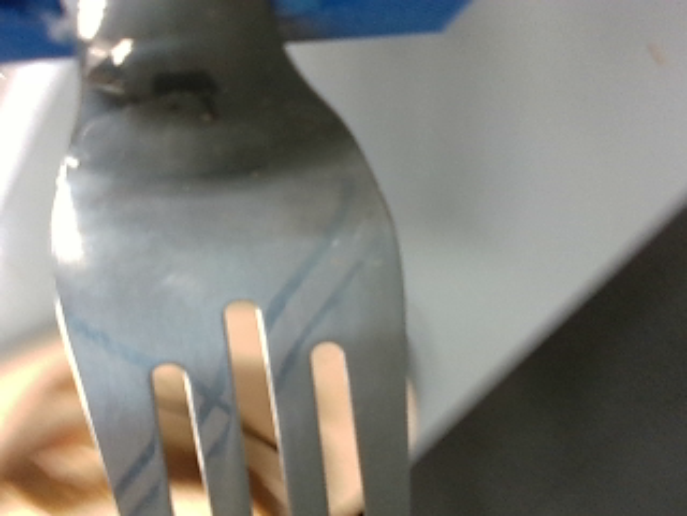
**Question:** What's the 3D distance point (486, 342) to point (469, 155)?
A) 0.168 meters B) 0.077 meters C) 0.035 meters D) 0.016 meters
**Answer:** B)

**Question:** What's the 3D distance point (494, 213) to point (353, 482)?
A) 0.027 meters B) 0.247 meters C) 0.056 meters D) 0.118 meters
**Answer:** D)

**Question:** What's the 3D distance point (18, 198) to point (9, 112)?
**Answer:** 0.026 meters

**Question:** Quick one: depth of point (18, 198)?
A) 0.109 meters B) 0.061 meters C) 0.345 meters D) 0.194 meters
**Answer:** D)

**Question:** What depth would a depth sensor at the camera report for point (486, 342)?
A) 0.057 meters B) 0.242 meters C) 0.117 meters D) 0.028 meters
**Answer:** B)

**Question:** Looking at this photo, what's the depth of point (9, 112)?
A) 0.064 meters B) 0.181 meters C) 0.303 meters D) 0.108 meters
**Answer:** B)

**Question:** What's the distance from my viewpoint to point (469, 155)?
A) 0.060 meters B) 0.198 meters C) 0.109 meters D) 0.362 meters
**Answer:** B)

